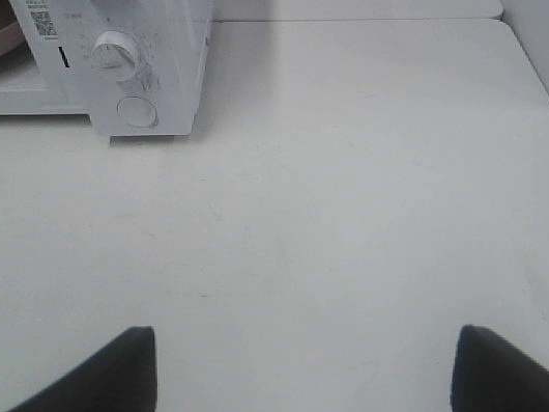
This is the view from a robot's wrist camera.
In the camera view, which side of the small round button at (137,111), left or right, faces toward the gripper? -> right
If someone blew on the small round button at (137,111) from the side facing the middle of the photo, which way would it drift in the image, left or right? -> left
